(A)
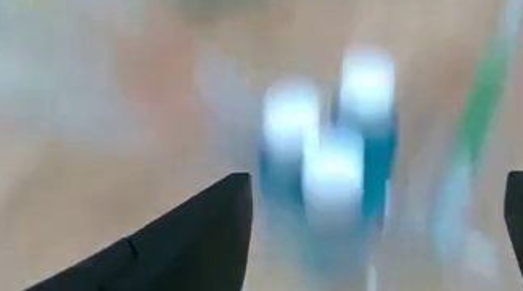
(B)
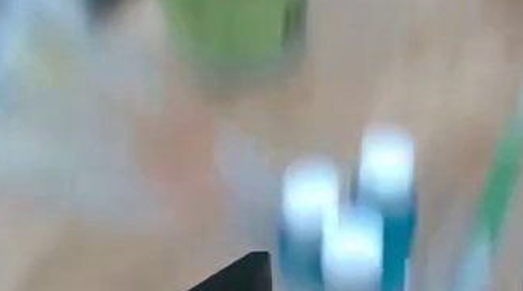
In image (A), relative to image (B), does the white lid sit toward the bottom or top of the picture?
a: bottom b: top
b
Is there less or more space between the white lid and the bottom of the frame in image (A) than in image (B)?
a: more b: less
a
